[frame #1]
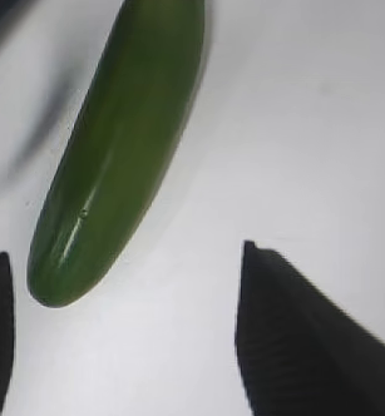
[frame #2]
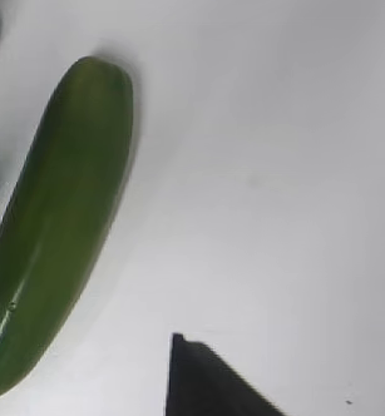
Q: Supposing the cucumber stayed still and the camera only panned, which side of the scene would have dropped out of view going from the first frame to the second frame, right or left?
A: left
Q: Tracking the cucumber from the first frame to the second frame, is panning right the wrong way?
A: yes
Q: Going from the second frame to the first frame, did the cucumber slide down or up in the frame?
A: up
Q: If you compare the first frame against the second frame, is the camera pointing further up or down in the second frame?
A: up
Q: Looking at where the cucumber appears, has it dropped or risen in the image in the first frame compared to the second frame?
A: risen
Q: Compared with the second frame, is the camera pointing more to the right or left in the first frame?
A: left
